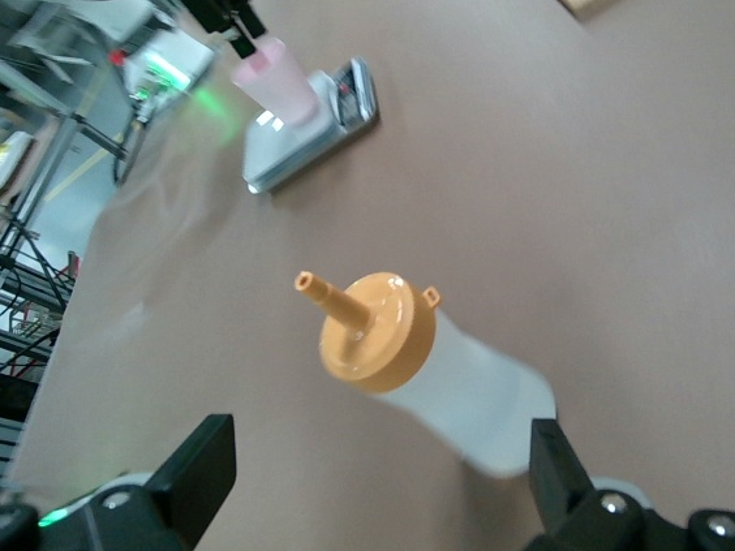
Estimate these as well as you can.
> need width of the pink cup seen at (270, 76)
Just about 6.5 centimeters.
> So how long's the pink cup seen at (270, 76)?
Around 9.7 centimeters long.
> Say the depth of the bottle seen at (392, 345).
It's about 20.9 centimeters away.
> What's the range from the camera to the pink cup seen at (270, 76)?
Estimated at 58.2 centimeters.
